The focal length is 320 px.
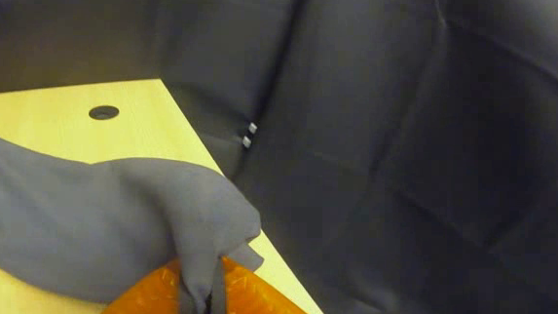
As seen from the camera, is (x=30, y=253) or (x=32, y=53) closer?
(x=30, y=253)

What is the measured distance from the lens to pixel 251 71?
741 mm

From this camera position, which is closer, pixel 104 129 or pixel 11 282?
pixel 11 282

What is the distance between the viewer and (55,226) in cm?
19.2

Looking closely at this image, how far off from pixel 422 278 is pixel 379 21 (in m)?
0.581

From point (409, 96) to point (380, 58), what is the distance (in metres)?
0.096

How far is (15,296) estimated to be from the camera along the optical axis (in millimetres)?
190

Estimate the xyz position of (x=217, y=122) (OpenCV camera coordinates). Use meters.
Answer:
(-0.157, -0.101, 0.793)

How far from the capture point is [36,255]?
17.2 cm

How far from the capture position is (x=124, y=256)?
0.185 metres

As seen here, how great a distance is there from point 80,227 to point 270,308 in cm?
17.7

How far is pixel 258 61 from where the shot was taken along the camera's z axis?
0.731m

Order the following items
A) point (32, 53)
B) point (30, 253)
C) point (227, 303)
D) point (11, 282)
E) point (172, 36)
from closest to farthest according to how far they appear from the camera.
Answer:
point (227, 303) → point (30, 253) → point (11, 282) → point (32, 53) → point (172, 36)

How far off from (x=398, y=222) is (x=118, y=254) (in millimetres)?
545

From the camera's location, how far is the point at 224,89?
0.741 metres

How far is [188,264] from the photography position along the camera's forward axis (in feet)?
0.401

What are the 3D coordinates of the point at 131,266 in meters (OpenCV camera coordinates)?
(-0.093, 0.086, 0.181)

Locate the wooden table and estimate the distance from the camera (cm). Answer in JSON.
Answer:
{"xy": [61, 116], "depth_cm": 45.8}
